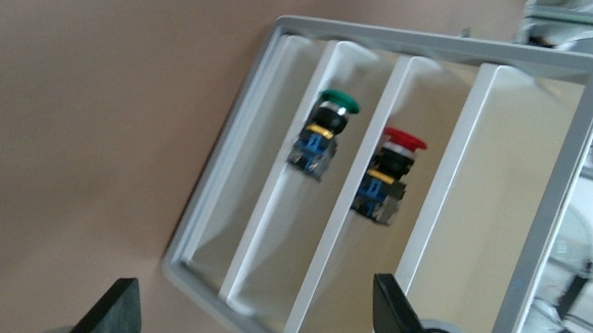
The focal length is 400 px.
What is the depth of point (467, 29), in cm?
88.8
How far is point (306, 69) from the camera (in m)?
0.398
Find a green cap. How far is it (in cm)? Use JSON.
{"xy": [337, 97], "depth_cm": 34.7}
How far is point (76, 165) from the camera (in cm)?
29.8
